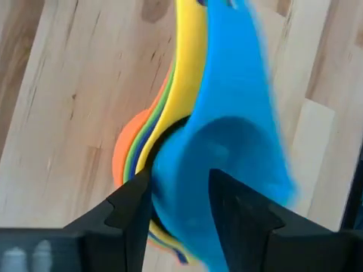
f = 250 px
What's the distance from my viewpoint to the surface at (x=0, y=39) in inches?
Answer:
5.2
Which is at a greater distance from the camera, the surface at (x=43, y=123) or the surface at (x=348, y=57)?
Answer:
surface at (x=348, y=57)
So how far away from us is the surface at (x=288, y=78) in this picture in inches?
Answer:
8.9
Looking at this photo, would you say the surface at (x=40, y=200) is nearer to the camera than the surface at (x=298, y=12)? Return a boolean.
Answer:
true
